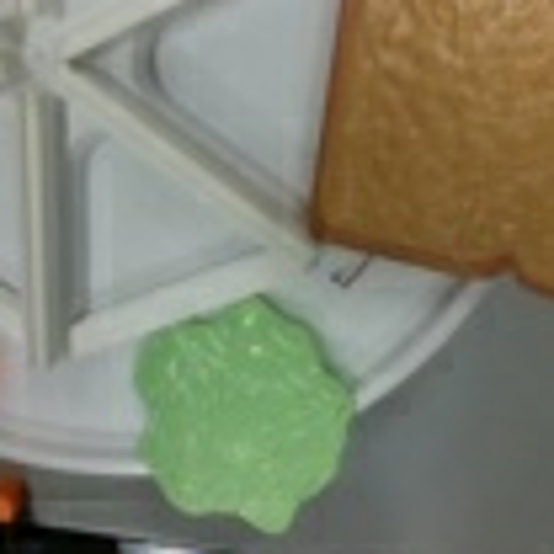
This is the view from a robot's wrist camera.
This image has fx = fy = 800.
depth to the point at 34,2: 20.3 cm
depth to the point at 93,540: 52.4 cm
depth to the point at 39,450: 27.1 cm
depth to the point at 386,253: 21.3 cm
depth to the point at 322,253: 23.4 cm
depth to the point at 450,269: 20.9 cm
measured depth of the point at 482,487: 34.0 cm
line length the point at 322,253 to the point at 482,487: 16.0 cm
